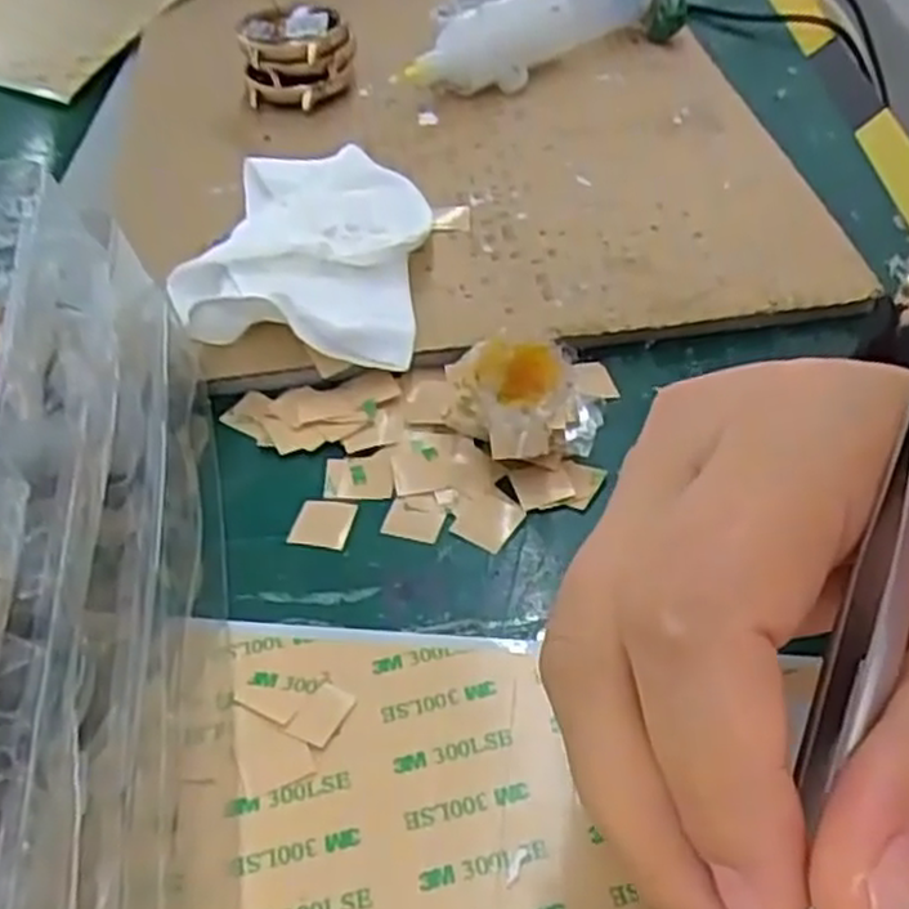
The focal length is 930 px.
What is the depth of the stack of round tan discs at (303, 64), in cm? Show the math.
Edges: (238, 44), (355, 44)
Physical size ≈ 4.9 cm
Size in pixels = 355 − 238 = 117 px
Depth = focal length × physical size ÷ size in pixels = 930 × 4.9 ÷ 117 = 38.9 cm
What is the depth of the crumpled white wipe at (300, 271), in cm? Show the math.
Edges: (167, 278), (409, 278)
Physical size ≈ 8.0 cm
Size in pixels = 409 − 167 = 242 px
Depth = focal length × physical size ÷ size in pixels = 930 × 8.0 ÷ 242 = 30.7 cm
